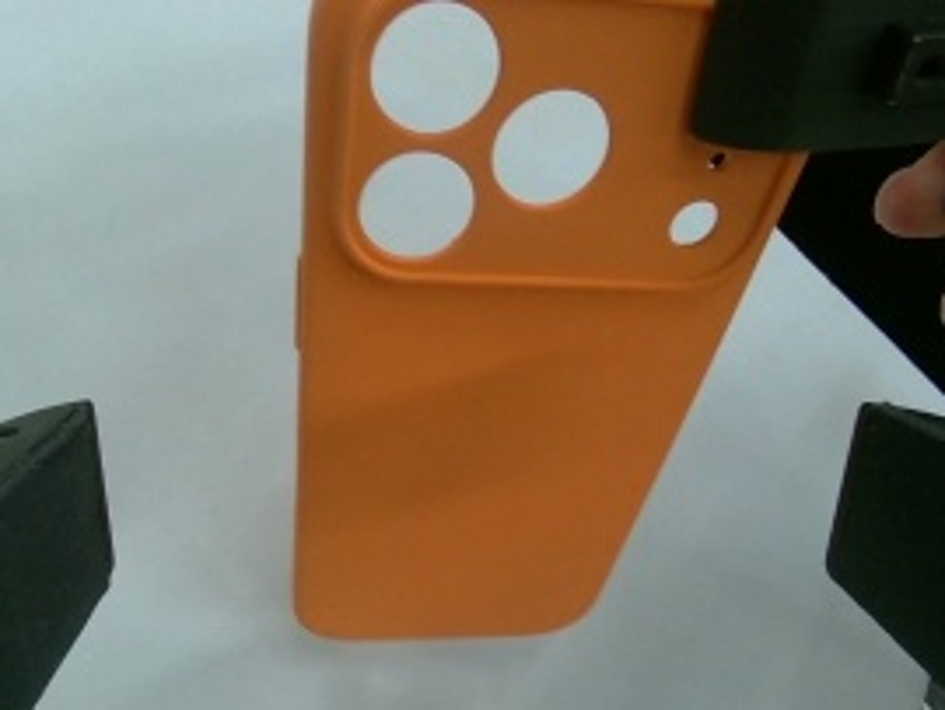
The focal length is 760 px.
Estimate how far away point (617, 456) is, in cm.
15.6
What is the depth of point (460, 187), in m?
0.323
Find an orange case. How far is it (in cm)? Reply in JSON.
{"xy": [509, 355], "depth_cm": 13.4}
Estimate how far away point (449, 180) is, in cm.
32.2
